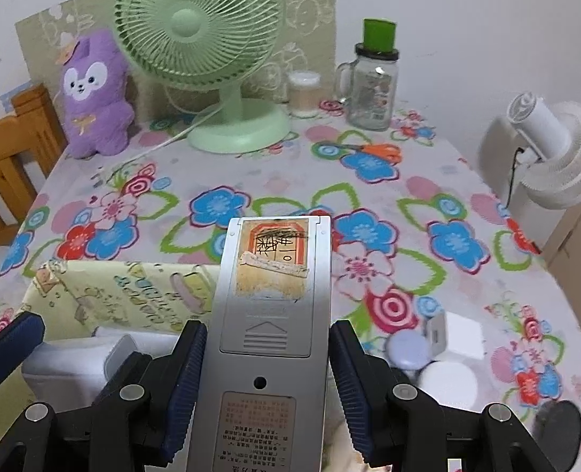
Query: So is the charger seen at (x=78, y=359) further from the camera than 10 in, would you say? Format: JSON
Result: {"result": false}
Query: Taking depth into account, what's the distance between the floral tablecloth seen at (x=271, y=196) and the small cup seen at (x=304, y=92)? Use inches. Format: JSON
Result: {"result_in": 9.3}
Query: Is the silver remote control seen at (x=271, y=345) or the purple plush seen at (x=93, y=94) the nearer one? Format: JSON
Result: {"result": "silver remote control"}
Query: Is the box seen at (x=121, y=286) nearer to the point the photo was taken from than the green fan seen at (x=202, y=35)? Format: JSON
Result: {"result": true}
